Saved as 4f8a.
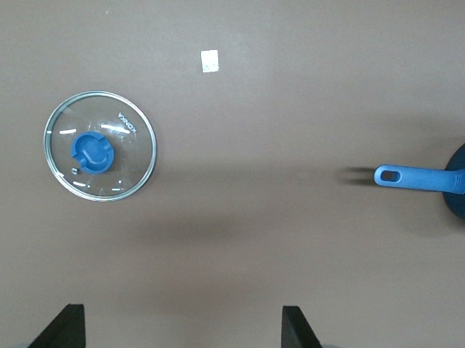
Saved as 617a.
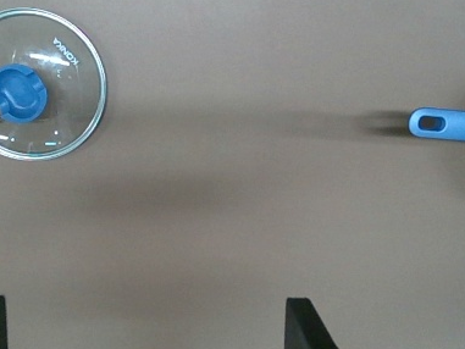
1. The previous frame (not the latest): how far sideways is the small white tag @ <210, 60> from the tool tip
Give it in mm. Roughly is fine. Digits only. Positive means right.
+17
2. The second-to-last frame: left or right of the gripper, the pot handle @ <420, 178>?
right
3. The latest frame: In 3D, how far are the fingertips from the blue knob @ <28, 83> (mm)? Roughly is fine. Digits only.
388
